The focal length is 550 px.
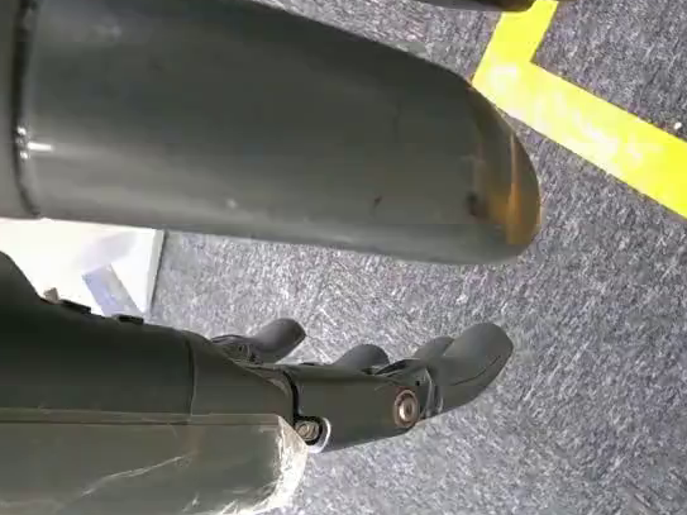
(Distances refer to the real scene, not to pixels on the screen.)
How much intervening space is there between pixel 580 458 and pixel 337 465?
0.43 m

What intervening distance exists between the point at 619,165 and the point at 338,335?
477 millimetres

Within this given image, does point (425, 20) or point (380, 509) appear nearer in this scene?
point (425, 20)

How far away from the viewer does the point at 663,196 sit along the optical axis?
1.655 ft

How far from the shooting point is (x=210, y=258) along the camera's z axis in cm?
108.0

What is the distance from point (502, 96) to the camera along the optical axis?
1.993 feet

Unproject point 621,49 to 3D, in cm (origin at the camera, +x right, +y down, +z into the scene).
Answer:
(26.3, -19.6, 51.3)

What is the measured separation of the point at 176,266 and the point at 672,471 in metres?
0.97

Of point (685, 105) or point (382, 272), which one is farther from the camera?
point (382, 272)

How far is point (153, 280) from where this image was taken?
4.152ft

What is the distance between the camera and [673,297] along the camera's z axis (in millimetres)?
511

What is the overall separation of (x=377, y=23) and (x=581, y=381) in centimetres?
50.9

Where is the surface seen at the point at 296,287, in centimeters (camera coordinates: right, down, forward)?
(-7.7, 5.0, 90.5)

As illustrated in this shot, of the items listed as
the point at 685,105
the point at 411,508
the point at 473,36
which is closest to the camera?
the point at 685,105

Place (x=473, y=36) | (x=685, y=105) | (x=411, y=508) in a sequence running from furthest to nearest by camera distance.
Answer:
(x=411, y=508), (x=473, y=36), (x=685, y=105)

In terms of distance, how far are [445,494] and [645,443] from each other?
0.30m

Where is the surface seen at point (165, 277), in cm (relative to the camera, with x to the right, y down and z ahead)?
(-39.8, 4.6, 123.2)

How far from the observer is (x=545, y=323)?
1.997ft

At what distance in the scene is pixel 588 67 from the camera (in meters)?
0.54

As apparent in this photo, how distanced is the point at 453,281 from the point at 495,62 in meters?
0.26

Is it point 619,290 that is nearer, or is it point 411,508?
point 619,290

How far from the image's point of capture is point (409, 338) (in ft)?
2.47

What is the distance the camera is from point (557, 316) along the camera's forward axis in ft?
1.96
